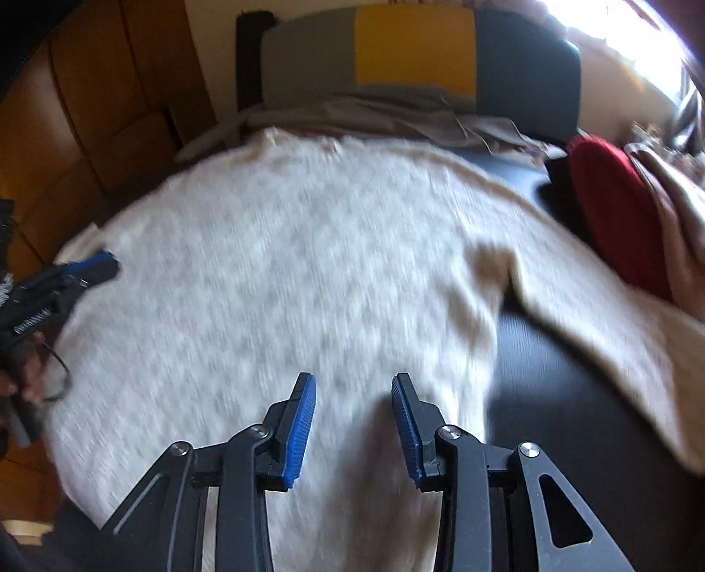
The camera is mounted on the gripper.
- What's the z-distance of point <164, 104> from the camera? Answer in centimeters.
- About 76.1 centimeters.
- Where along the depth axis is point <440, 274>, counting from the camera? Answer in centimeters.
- About 19.7 centimeters.
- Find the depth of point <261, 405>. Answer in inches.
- About 5.7 inches.
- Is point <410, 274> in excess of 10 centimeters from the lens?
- Yes.
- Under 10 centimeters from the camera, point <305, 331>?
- No.
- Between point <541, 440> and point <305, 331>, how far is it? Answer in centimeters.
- About 17.3 centimeters.
